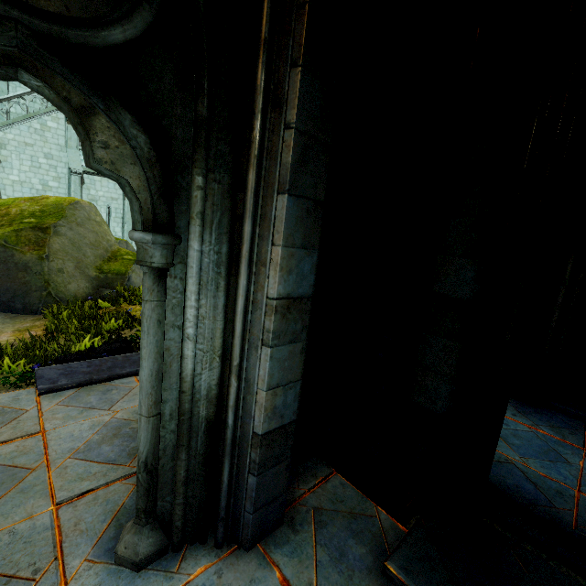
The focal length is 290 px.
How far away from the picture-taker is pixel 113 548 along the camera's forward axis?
2.08 meters

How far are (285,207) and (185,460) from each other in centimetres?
179

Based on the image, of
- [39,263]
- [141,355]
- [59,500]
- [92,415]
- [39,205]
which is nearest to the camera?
[141,355]

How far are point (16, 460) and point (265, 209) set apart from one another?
3286mm

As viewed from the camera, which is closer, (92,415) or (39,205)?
(92,415)

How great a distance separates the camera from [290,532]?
2336 mm

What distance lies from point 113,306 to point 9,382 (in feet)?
12.5

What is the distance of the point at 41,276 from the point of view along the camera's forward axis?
8.16 meters

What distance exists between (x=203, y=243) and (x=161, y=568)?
2.22 m

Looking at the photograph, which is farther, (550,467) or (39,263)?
(39,263)

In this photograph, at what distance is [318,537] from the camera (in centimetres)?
232

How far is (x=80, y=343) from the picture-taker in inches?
206

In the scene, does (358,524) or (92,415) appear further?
(92,415)

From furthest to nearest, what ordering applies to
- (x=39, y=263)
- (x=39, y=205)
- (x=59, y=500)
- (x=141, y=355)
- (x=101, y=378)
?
(x=39, y=205) > (x=39, y=263) > (x=101, y=378) > (x=59, y=500) > (x=141, y=355)

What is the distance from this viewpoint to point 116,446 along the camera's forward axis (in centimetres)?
300

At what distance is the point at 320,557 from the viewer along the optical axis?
2.18m

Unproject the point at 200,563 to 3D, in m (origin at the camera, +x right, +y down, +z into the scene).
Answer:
(-0.65, 1.89, 2.05)

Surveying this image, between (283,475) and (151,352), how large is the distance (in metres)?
1.38

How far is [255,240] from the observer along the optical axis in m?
1.79

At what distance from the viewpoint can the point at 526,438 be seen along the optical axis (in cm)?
411

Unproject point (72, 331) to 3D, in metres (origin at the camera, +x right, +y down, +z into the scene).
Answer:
(-4.25, 0.75, 5.66)

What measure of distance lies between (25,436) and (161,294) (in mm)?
2706

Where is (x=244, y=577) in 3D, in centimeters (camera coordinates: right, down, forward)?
(-33, 194, 200)
